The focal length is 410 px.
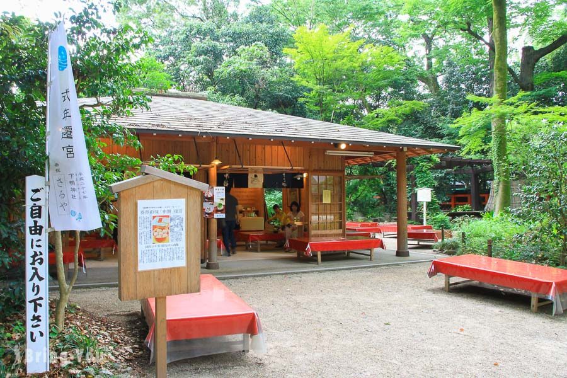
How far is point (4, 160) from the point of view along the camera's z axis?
153 inches

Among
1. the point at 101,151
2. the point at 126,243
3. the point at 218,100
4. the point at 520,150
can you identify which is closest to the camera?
the point at 126,243

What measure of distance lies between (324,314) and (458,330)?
1.71 meters

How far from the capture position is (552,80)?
20.1 m

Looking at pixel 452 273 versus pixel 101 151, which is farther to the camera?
pixel 452 273

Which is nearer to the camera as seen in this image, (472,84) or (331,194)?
(331,194)

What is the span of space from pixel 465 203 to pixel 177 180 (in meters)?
21.6

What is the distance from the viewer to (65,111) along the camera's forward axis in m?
3.21

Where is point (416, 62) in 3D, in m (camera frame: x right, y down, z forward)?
(8.00, -7.62, 24.84)

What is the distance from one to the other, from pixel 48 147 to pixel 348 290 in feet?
17.7

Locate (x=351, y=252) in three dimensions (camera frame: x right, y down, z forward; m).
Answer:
(1.92, 1.78, 11.62)

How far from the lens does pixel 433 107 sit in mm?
23281

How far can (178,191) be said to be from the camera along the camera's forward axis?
3.26 meters

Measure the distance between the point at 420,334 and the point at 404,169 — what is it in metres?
6.65

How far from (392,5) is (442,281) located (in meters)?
20.2

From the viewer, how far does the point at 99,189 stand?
13.6ft

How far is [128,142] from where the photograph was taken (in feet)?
16.3

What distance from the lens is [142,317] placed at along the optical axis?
210 inches

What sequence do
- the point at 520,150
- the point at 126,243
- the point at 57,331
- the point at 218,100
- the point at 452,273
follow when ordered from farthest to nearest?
1. the point at 218,100
2. the point at 520,150
3. the point at 452,273
4. the point at 57,331
5. the point at 126,243

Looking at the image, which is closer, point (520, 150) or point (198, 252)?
point (198, 252)

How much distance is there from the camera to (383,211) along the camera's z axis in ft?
76.8

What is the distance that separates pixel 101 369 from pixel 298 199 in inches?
405

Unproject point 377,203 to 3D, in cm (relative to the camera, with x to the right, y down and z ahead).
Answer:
(542, 85, 2384)
